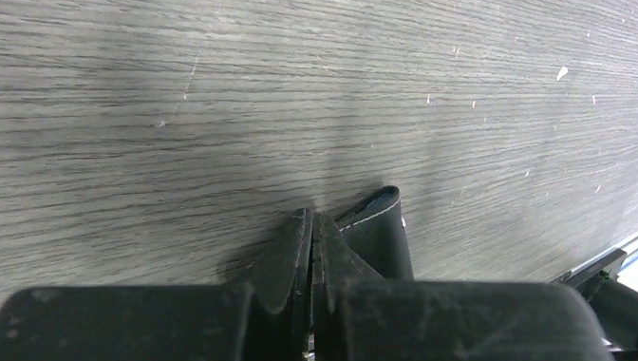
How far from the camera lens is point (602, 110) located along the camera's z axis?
29.5 cm

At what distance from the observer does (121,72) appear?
0.096m

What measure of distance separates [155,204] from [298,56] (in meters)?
0.060

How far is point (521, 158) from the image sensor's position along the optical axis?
24.5cm

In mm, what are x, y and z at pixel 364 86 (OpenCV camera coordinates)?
(16, -33, 145)

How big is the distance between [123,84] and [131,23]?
0.56 inches

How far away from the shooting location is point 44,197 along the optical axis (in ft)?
0.318

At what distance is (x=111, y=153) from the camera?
4.01 inches

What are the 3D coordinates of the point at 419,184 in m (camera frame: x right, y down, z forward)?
(0.046, 0.002, 0.190)

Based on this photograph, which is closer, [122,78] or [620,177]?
[122,78]

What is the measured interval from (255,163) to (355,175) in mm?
46

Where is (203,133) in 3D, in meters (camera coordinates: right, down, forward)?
(-0.032, -0.013, 0.115)

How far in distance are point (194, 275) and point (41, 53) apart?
0.252ft

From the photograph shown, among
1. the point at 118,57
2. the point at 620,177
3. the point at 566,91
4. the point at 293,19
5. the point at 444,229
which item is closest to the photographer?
the point at 118,57

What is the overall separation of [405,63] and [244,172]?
0.074m

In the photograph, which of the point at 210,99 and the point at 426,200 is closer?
the point at 210,99

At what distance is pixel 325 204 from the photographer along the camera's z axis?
0.157 metres

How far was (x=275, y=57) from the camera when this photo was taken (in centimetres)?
11.9

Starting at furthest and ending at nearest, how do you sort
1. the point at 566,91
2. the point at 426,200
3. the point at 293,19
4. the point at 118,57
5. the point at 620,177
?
the point at 620,177 → the point at 566,91 → the point at 426,200 → the point at 293,19 → the point at 118,57

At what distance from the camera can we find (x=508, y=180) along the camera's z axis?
246 millimetres

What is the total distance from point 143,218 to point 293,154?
0.166ft

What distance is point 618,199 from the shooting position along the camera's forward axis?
0.422 m

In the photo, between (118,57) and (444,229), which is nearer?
(118,57)
